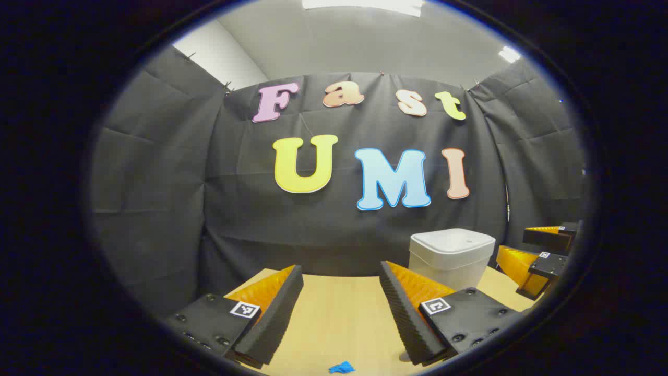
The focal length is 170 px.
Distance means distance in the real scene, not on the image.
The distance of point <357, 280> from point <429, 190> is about 25.4 inches.
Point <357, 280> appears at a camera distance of 28.0 inches.
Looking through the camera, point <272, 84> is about 34.8 inches away.
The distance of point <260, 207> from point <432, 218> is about 36.7 inches.
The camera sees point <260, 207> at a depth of 32.4 inches.
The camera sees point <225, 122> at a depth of 34.1 inches.
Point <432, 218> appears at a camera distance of 31.3 inches.
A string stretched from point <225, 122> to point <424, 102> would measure 54.1 inches.
